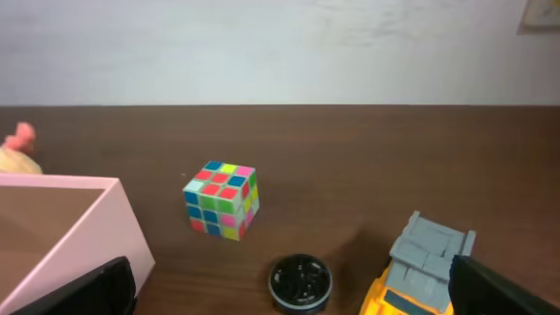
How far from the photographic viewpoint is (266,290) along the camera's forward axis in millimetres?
273

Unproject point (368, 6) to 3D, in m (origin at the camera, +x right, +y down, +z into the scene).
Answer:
(0.151, -0.260, 0.531)

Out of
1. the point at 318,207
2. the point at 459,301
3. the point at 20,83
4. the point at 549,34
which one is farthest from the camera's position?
the point at 20,83

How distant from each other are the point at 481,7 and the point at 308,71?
1.007 ft

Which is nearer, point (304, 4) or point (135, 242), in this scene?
point (135, 242)

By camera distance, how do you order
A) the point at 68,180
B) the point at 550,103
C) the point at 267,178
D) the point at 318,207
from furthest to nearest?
the point at 550,103 → the point at 267,178 → the point at 318,207 → the point at 68,180

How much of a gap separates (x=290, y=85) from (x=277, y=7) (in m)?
0.142

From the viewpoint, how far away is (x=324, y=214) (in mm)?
350

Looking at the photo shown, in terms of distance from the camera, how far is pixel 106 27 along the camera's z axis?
1.885 feet

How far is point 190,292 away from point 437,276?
0.662 feet

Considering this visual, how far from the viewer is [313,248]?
0.311 metres

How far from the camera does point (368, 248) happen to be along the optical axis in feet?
1.005

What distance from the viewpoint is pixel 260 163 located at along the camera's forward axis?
0.446 metres

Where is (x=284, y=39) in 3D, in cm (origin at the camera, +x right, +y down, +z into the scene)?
(0.9, -21.5, 56.8)

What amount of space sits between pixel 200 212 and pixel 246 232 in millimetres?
54

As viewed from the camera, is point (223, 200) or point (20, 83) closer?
point (223, 200)

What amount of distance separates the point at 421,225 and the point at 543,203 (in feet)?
0.712

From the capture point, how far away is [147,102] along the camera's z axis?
648 mm

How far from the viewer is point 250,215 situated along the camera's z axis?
13.44 inches

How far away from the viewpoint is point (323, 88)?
0.612m

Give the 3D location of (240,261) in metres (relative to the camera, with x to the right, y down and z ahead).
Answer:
(-0.038, 0.101, 0.300)

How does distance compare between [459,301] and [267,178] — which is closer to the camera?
[459,301]

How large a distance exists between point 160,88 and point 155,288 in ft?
1.490
